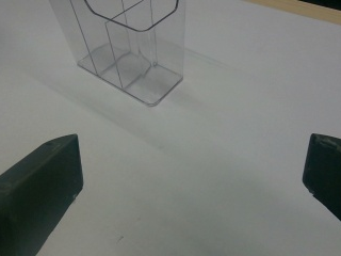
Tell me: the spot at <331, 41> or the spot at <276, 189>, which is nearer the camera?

Of the spot at <276, 189> and the spot at <331, 41>, the one nearer the lens is the spot at <276, 189>.

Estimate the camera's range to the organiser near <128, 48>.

The picture puts the organiser near <128, 48> at a depth of 7.7 inches.

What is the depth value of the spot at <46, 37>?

The z-distance from the camera to the spot at <46, 37> is 12.9 inches.

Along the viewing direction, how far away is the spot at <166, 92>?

The spot at <166, 92> appears at a camera distance of 10.0 inches.

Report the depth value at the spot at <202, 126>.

From the viewpoint of this photo, the spot at <202, 126> is 8.9 inches away.

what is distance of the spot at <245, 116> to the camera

The estimated depth of the spot at <245, 116> from the camera is 9.1 inches.

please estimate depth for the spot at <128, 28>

From the viewpoint of this photo, the spot at <128, 28> is 7.0 inches away.

